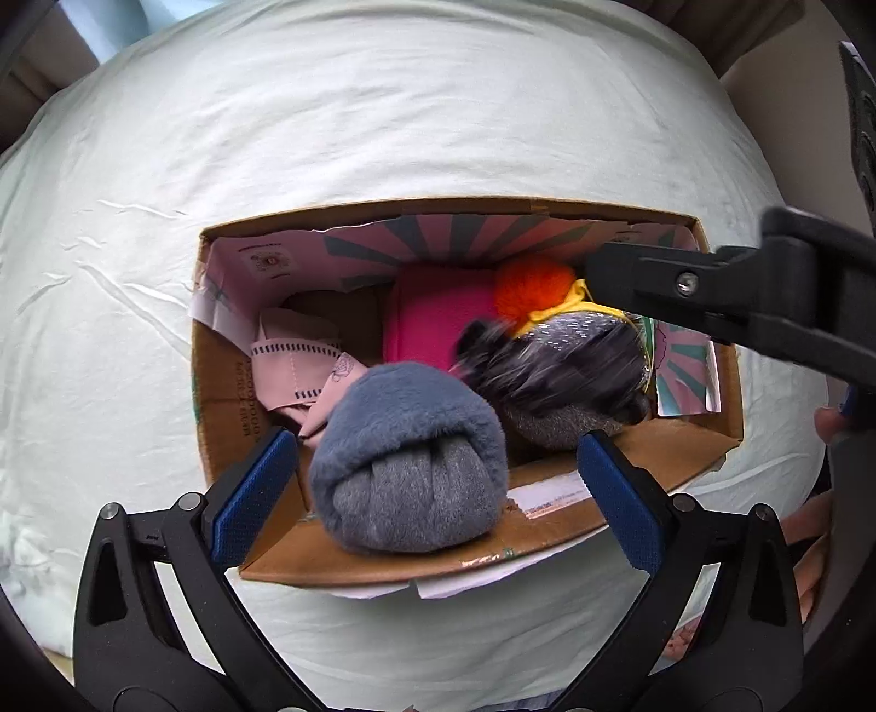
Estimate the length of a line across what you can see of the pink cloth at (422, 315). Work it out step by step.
True size ≈ 5.2 cm
Edges: (384, 312), (474, 320)
Apparent size = √((474 − 384)² + (320 − 312)²) = 90 px
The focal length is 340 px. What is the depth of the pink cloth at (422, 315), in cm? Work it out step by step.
Distance from the camera = focal length × true size ÷ apparent size = 340 × 5.2 ÷ 90 = 19.6 cm
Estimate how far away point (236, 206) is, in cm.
22.6
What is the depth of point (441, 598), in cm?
20.0
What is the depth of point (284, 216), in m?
0.140
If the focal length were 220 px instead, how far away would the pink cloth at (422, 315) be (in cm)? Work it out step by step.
Distance from the camera = focal length × true size ÷ apparent size = 220 × 5.2 ÷ 90 = 12.7 cm
